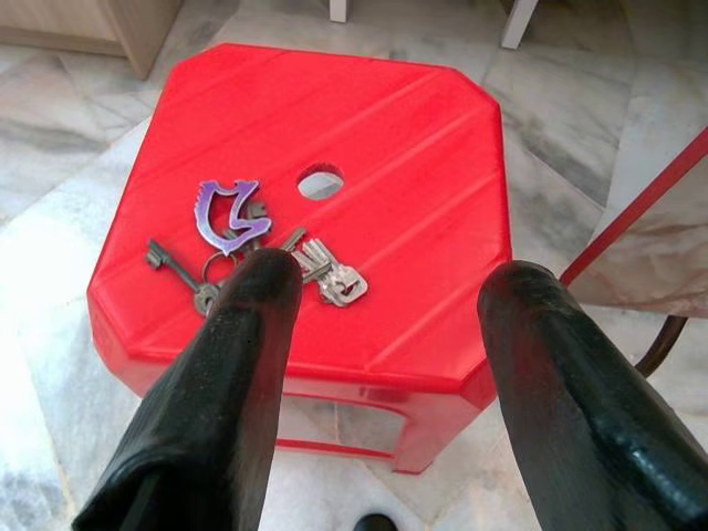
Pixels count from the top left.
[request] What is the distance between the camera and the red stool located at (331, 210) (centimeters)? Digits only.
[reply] 30.1
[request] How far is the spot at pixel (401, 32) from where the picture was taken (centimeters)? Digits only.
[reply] 103.0
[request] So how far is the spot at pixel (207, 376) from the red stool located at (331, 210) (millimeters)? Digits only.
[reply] 246
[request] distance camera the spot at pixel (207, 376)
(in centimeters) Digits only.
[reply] 6.0
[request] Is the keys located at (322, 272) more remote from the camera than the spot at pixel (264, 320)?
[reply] yes
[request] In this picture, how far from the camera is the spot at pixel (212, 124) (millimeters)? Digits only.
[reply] 331
